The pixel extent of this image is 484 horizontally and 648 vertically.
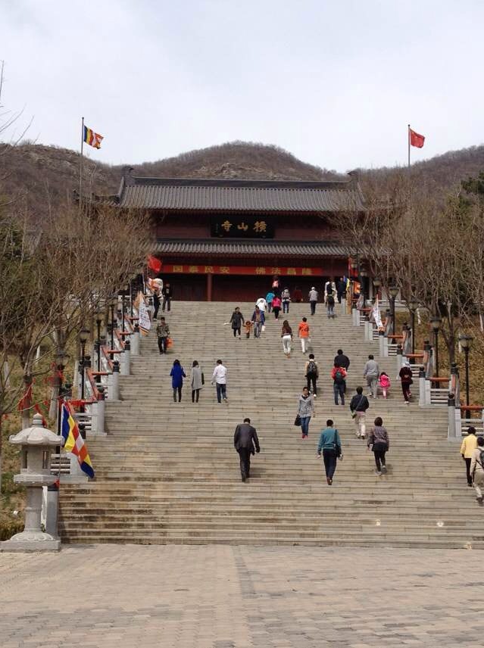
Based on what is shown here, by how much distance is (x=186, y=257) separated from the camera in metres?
55.2

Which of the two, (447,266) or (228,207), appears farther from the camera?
(228,207)

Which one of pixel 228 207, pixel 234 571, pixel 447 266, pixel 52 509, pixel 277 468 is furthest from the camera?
pixel 228 207

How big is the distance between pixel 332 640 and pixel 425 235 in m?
30.0

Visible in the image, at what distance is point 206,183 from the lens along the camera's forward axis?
62374mm

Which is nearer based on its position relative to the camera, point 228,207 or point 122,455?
point 122,455

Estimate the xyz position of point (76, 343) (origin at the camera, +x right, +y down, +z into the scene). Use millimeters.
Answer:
(-6399, 745, 38591)

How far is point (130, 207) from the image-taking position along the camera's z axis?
51435mm

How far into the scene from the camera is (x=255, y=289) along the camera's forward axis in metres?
56.1

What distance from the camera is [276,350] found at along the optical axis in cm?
3294

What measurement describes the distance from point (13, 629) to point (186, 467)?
12327 millimetres

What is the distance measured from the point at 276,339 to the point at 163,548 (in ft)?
57.9

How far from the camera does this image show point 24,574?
13304 millimetres

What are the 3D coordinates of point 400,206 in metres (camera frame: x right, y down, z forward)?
(7.28, -5.42, 46.00)

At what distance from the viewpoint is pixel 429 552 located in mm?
16564

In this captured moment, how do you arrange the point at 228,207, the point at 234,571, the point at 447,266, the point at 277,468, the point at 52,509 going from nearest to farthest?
the point at 234,571, the point at 52,509, the point at 277,468, the point at 447,266, the point at 228,207

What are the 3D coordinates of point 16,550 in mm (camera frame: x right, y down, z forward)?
(-3613, 3631, 16014)

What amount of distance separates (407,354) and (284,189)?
32.8 m

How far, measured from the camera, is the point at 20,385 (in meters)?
23.3

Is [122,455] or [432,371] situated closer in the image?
[122,455]

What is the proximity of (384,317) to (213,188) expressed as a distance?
26.4 metres

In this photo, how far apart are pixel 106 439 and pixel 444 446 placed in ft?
26.1

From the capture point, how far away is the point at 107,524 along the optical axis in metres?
18.4
